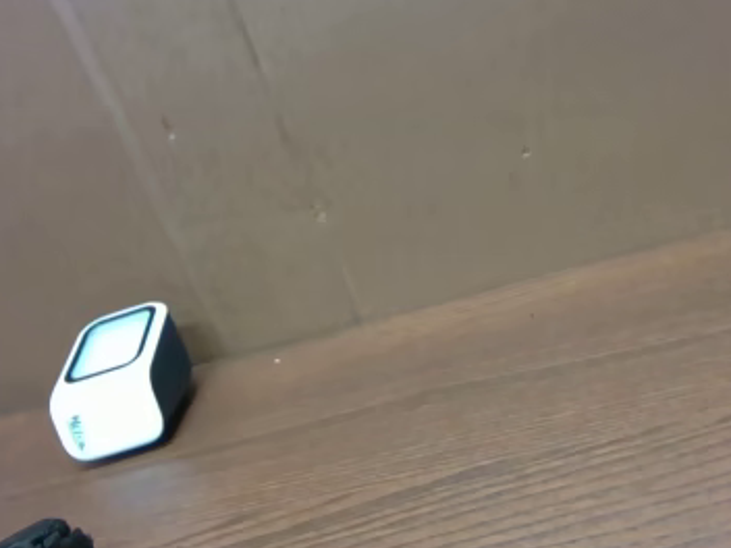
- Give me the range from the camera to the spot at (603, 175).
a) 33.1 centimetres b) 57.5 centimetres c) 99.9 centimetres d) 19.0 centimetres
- b) 57.5 centimetres
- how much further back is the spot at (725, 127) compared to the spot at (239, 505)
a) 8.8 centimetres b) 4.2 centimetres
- a) 8.8 centimetres
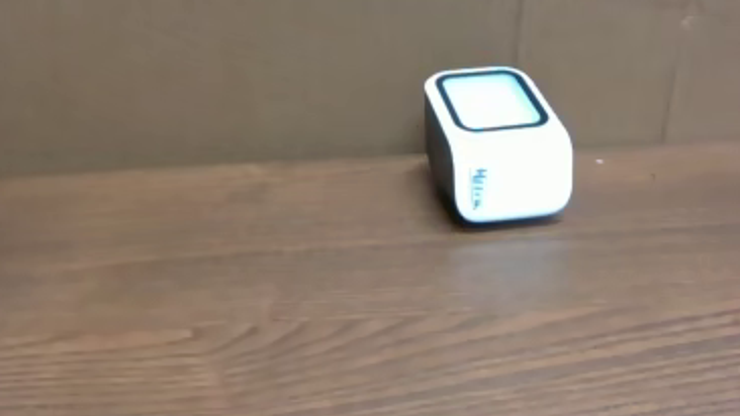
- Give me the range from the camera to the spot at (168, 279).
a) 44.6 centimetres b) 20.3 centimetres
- a) 44.6 centimetres
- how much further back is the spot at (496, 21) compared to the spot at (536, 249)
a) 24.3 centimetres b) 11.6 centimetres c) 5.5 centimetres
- b) 11.6 centimetres
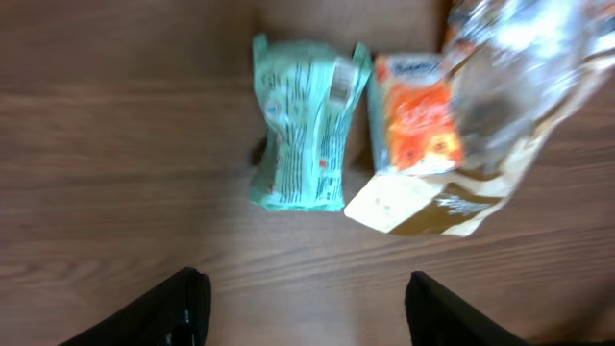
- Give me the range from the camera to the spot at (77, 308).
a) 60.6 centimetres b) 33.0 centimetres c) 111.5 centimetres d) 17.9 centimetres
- b) 33.0 centimetres
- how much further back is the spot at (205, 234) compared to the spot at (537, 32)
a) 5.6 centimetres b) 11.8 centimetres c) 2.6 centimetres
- b) 11.8 centimetres
